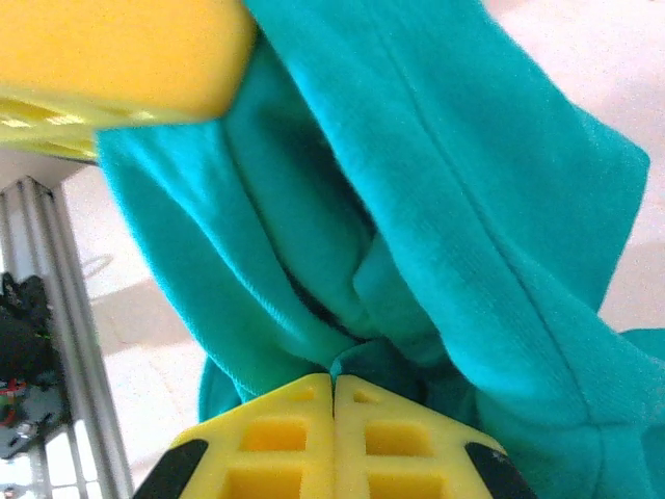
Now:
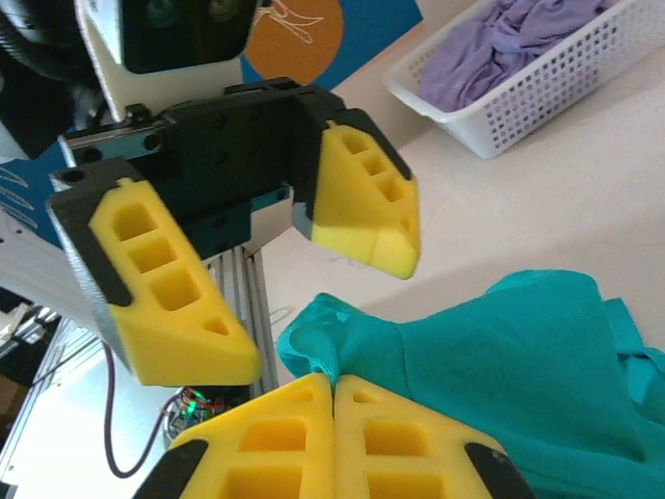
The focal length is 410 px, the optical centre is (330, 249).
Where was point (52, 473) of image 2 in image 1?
out of view
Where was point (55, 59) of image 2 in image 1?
out of view
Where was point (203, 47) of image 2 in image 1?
out of view
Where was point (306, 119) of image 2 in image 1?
out of view
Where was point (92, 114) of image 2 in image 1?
out of view
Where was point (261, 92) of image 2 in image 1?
moved
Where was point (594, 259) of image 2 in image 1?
hidden
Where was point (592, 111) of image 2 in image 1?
hidden
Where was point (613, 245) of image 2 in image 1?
hidden
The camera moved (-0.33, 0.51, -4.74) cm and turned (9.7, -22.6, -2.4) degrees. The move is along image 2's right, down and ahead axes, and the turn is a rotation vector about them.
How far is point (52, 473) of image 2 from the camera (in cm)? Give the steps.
Same point in image 1: out of view, so can't triangulate
Depth by eye ~ 63.6 cm
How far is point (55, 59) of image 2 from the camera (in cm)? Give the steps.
Same point in image 1: out of view, so can't triangulate
Depth by eye ~ 17.1 cm
